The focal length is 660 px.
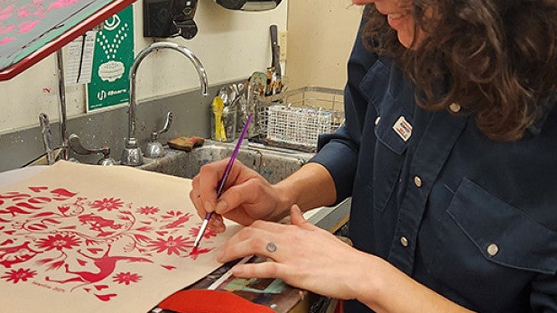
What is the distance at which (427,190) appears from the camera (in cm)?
90

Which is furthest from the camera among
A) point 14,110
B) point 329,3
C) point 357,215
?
point 329,3

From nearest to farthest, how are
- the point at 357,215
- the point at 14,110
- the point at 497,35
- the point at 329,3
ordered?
the point at 497,35, the point at 357,215, the point at 14,110, the point at 329,3

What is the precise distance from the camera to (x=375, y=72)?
42.3 inches

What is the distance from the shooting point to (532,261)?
2.64ft

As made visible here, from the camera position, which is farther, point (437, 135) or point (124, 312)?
point (437, 135)

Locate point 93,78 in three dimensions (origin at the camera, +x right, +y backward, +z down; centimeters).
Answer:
(-51, -181, -22)

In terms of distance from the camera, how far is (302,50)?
3.75 m

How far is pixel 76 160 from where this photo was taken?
1.75 m

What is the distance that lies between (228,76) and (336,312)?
5.87ft

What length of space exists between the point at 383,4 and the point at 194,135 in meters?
1.60

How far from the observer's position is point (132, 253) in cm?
88

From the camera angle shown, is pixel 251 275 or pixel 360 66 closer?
pixel 251 275

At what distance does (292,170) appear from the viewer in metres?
2.02

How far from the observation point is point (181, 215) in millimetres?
1016

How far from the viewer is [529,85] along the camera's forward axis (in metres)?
0.72

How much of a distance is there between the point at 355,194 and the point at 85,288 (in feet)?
1.60

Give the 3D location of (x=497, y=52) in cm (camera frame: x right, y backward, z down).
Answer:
(22, -67, -11)

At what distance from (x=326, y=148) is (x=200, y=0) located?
124cm

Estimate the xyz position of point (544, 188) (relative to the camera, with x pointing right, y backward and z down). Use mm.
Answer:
(317, -796, 38)

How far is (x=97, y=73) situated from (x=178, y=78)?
1.34ft

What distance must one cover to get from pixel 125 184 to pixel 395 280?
21.6 inches
